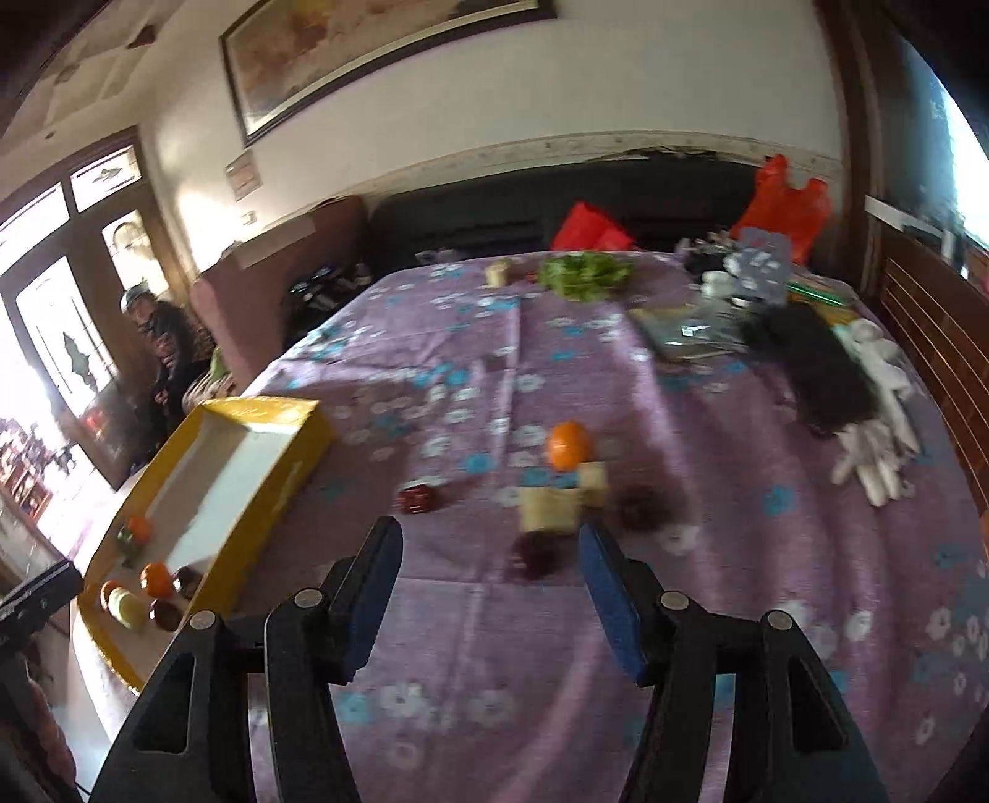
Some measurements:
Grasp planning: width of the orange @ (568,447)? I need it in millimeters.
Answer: 30 millimeters.
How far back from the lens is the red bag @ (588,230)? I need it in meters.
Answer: 0.937 meters.
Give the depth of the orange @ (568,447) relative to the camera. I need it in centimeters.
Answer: 25.0 centimeters.
